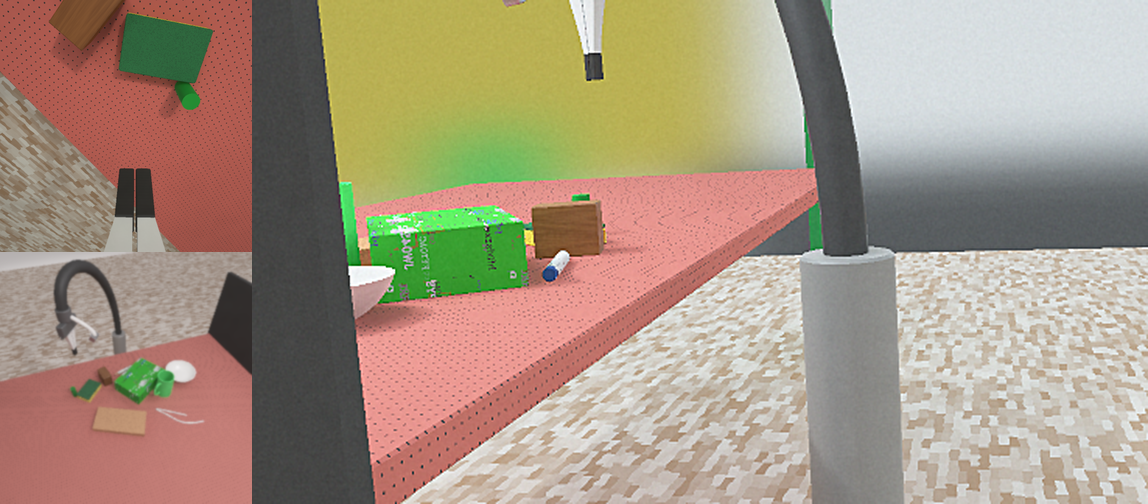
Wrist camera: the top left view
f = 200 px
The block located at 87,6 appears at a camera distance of 8.0 inches.
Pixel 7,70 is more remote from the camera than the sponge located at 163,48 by 2.0 inches.
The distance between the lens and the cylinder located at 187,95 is 10.2 inches.
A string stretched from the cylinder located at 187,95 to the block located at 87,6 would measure 6.2 inches.
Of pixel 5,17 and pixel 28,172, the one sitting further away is pixel 28,172.
